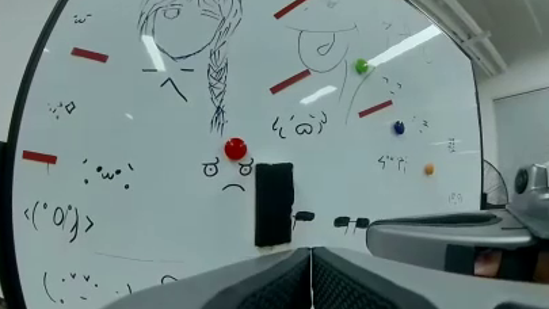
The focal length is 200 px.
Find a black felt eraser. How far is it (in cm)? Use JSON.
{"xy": [273, 227], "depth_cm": 28.0}
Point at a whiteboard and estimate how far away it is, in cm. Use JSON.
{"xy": [206, 26], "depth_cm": 26.0}
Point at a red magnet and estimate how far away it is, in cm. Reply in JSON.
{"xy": [233, 149], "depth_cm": 25.9}
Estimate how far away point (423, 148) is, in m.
0.456
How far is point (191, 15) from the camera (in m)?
0.250
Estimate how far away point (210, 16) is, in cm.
26.3
